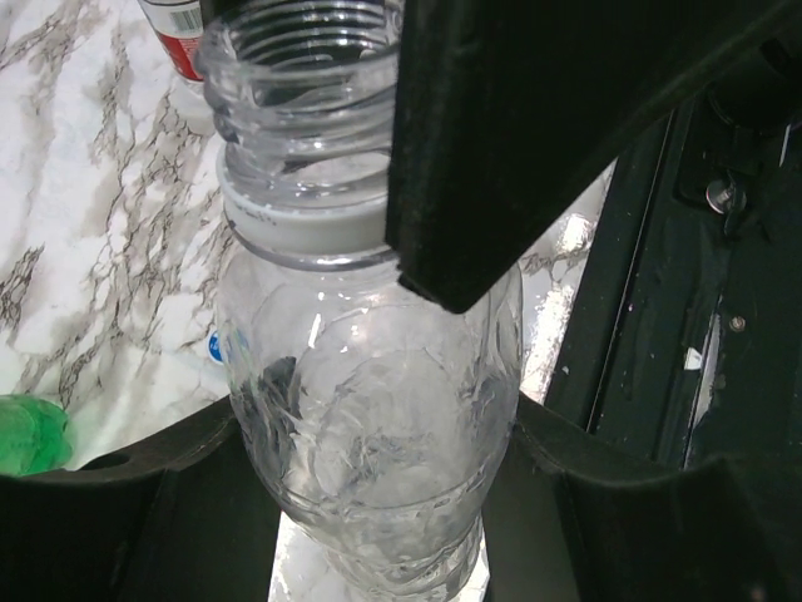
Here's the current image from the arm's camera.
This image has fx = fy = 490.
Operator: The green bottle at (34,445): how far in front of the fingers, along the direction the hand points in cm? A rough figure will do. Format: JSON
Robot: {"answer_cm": 4}
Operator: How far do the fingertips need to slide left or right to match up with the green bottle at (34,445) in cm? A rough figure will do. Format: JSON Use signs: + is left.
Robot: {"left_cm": 21}
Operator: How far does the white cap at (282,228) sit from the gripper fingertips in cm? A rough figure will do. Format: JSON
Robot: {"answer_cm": 9}
